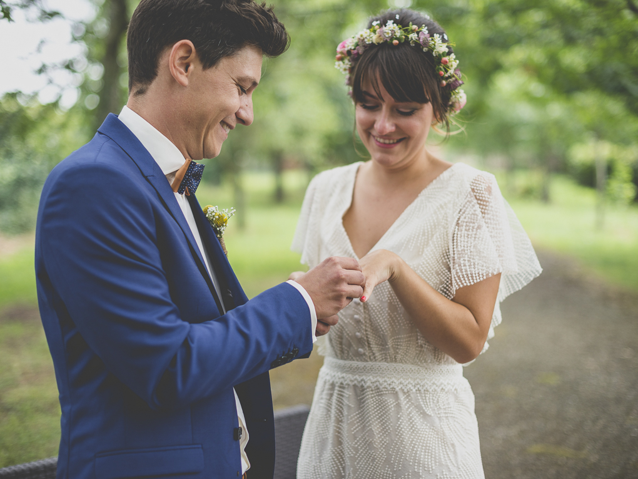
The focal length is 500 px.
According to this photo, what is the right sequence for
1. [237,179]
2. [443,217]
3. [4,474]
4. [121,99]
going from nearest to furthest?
1. [443,217]
2. [4,474]
3. [121,99]
4. [237,179]

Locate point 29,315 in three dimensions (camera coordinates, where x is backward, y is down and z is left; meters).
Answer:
(-8.23, 1.26, 4.79)

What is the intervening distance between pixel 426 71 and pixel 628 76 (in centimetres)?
625

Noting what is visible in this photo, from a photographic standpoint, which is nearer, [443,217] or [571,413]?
[443,217]

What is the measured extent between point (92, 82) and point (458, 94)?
566 cm

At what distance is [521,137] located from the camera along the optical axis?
69.3ft

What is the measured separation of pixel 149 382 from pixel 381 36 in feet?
5.62

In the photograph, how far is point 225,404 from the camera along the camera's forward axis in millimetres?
1498

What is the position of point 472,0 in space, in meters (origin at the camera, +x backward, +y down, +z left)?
(-7.99, -3.83, -2.47)

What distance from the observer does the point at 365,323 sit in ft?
7.21

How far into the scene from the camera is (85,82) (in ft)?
19.1

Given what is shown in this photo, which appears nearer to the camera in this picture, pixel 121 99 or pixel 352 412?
pixel 352 412

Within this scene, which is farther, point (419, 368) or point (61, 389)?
point (419, 368)

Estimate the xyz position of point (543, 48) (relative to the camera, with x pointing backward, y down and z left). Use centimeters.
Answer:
(-771, -296, -349)

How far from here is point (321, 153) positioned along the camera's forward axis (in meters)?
21.8

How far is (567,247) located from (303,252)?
40.7 feet

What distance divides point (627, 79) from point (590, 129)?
7.62 m

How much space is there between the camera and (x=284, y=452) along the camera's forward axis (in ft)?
10.7

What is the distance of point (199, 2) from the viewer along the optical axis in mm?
1494

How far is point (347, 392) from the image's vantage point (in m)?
2.24

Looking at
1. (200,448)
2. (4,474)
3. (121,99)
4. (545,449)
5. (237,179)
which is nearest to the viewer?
(200,448)

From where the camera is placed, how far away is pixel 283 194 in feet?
93.9

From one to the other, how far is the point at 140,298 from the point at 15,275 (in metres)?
11.5
